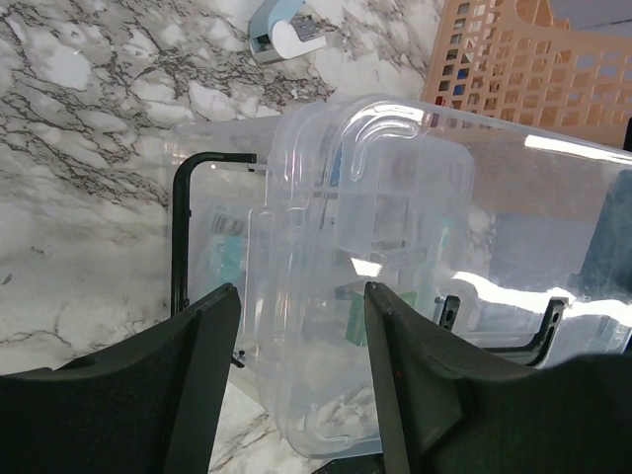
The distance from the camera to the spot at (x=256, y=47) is 28.6 centimeters.
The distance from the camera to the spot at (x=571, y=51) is 39.7 centimeters.
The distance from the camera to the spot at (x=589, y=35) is 38.7 centimeters.
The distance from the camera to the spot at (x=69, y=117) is 20.9 centimeters.
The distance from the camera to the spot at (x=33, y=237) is 20.6 centimeters.
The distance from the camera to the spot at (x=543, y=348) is 20.9 centimeters.
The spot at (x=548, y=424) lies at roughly 3.7 centimeters from the camera.
